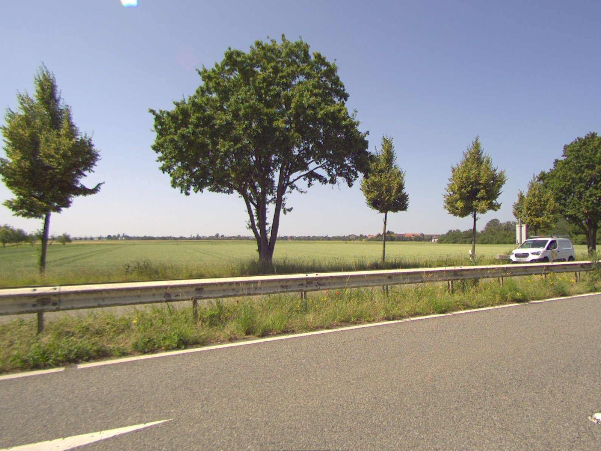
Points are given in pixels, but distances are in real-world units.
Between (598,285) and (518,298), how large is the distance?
13.0 ft

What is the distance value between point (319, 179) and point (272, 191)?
2994 mm

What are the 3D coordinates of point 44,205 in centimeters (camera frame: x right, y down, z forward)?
(-1102, -81, 1611)

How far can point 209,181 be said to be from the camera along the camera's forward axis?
19.4 meters

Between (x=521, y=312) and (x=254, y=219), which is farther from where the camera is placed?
(x=254, y=219)

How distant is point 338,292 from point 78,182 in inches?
622

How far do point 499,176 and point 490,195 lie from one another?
1999mm

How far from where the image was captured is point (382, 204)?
26.6 meters

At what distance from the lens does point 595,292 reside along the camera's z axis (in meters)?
9.40

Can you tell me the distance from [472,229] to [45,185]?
31238mm

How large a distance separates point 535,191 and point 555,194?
4879 mm

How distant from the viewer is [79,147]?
17.4 meters

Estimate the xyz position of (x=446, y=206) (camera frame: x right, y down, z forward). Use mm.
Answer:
(13118, -1635, 33035)

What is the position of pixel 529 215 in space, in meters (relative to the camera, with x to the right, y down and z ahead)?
(22.73, -0.90, 36.38)

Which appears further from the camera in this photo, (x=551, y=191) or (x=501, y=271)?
(x=551, y=191)

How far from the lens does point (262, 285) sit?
20.7 feet

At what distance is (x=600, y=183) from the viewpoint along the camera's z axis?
3826 centimetres

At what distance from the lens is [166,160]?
18.0 metres

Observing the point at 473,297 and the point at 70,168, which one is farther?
the point at 70,168

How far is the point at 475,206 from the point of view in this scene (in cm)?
3102

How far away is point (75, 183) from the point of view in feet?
58.3

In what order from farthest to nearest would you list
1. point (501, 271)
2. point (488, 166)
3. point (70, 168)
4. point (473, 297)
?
point (488, 166)
point (70, 168)
point (501, 271)
point (473, 297)

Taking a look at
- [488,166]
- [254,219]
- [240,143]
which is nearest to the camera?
[240,143]
